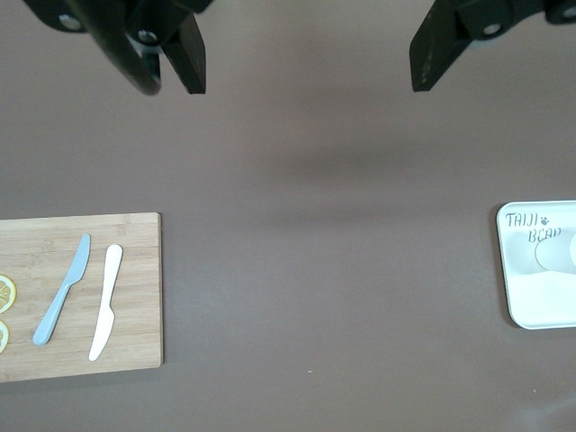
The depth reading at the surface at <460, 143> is 0.638 metres.
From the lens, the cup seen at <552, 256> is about 0.575 metres away.
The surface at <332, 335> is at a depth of 0.566 metres.
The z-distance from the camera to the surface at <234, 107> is 0.609 metres.
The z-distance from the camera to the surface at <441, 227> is 0.610 metres.
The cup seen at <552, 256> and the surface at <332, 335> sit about 0.390 metres from each other.
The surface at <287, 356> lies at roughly 0.555 metres from the camera.
